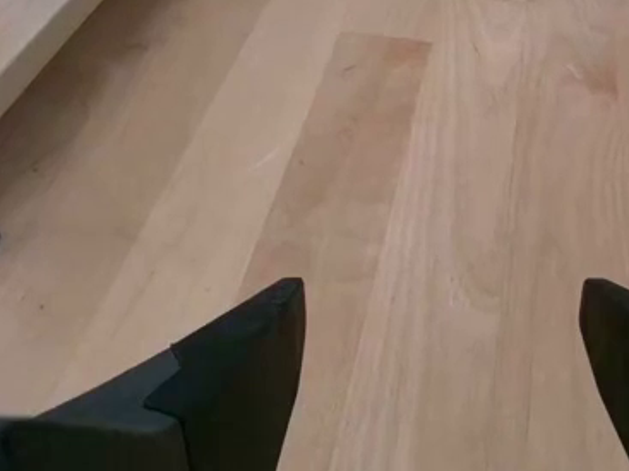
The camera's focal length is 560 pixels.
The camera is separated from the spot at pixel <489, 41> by 10.8 inches.
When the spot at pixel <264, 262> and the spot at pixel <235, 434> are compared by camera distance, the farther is the spot at pixel <264, 262>.
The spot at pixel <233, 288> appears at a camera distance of 8.2 inches.
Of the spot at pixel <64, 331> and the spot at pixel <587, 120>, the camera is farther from the spot at pixel <587, 120>.
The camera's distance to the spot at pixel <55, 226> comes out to 9.1 inches.
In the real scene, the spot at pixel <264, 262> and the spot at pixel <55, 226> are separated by 3.4 inches, point to point.
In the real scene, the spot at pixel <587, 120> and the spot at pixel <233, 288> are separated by 6.7 inches, point to point.
